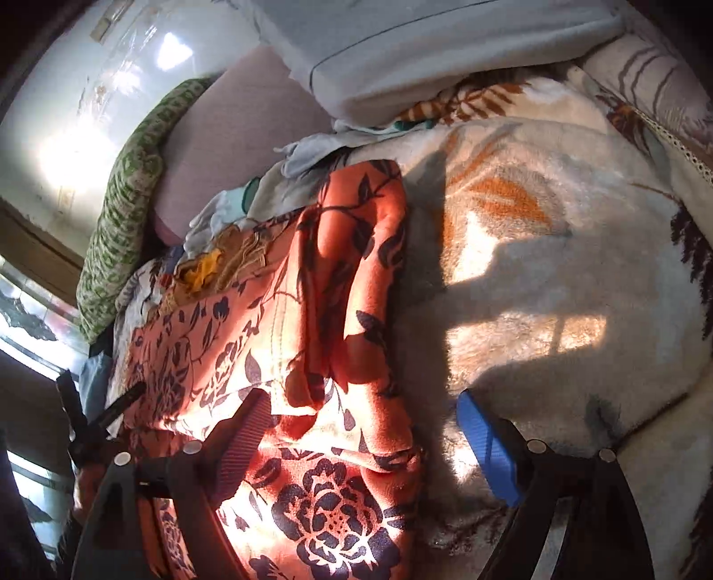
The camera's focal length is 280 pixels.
In this picture, how far from the camera is point (535, 275)?
Answer:
It's about 11.5 cm away.
please estimate depth for point (259, 467)
Answer:
Its depth is about 14.3 cm.
Would point (417, 377) be farther from the viewpoint than point (401, 435)? Yes or no?
Answer:
Yes
